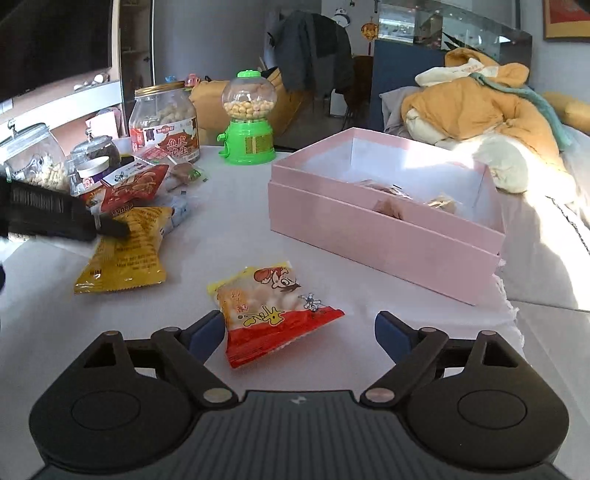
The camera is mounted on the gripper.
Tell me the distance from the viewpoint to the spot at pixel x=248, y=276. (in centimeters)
18.9 cm.
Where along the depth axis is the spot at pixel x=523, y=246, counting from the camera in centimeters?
39.8 cm.
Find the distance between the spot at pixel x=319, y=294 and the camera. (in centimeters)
19.8 cm.
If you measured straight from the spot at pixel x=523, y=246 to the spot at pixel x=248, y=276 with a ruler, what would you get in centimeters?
51.2 cm.
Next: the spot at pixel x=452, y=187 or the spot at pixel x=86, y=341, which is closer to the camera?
The spot at pixel x=86, y=341.
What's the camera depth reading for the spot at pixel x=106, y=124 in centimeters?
163.3 cm.
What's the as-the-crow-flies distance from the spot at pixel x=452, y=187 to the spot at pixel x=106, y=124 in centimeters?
234.6 cm.
